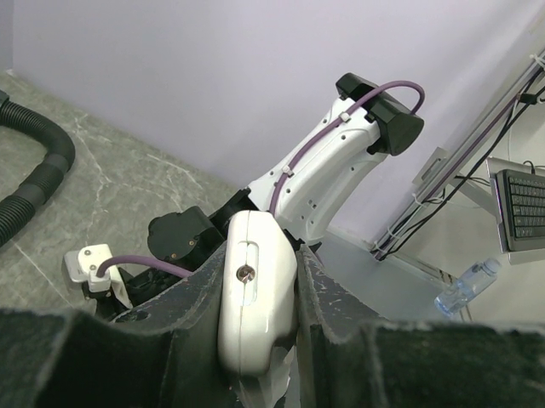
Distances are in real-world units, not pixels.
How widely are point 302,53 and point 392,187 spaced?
1.248 ft

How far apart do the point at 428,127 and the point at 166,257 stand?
0.654m

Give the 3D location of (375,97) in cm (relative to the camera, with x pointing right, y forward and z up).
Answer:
(13.0, 45.5, 13.3)

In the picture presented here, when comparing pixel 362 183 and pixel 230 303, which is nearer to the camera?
pixel 230 303

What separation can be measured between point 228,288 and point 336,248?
822mm

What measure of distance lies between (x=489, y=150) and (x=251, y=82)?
531mm

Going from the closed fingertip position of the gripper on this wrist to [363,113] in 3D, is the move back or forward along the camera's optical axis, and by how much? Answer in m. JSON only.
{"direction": "forward", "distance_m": 0.293}

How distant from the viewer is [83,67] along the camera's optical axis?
0.865 meters

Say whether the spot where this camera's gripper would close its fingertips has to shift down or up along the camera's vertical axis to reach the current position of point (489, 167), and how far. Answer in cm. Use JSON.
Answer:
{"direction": "up", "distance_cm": 8.5}

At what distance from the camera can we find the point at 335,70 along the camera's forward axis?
2.511ft

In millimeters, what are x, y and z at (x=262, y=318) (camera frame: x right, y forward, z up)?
(-2, 81, -25)

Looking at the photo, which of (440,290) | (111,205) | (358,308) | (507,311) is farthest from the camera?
(507,311)

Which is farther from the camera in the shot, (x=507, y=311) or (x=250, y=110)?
(x=507, y=311)

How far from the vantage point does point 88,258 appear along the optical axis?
0.379 m

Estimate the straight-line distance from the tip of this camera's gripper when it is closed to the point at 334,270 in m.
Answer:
0.710

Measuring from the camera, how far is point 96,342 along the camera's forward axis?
34 mm

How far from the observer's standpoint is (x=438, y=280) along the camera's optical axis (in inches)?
39.24

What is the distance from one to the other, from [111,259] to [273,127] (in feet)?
1.811

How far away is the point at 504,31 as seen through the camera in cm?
68.0

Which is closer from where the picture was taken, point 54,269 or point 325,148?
point 325,148

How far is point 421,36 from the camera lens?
0.707m

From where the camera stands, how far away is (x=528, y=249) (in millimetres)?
661

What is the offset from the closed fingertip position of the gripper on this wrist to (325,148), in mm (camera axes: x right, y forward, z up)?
(67, 301, 87)

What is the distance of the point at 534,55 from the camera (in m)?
0.658

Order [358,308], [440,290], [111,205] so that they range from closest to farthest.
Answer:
[358,308]
[111,205]
[440,290]

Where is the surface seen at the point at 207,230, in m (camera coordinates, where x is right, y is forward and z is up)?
(-0.069, 0.396, -0.029)

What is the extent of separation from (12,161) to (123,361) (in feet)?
2.611
